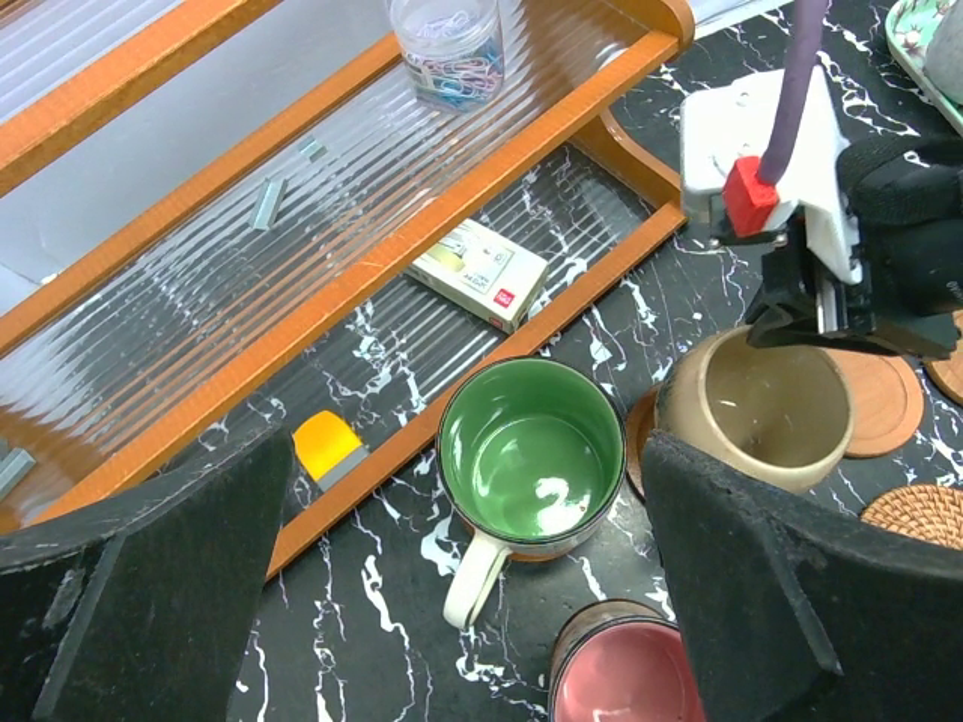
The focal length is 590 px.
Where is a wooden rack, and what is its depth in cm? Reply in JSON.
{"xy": [376, 181], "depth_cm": 34.9}
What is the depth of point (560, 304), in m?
0.445
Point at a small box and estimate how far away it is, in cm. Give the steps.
Position in the image: (479, 274)
Edges: (459, 305), (499, 235)
Size in the image = sqrt((499 - 459)^2 + (305 - 235)^2) = 81 px
Physical size: about 6.2 cm
Distance = focal length * physical size / size in the image = 590 * 6.2 / 81 = 45.2 cm
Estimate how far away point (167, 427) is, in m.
0.305
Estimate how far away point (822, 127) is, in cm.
19.2
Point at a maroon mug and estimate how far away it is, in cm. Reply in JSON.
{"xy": [632, 677], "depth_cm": 27.5}
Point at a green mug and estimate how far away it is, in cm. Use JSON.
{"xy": [530, 459], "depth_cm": 40.9}
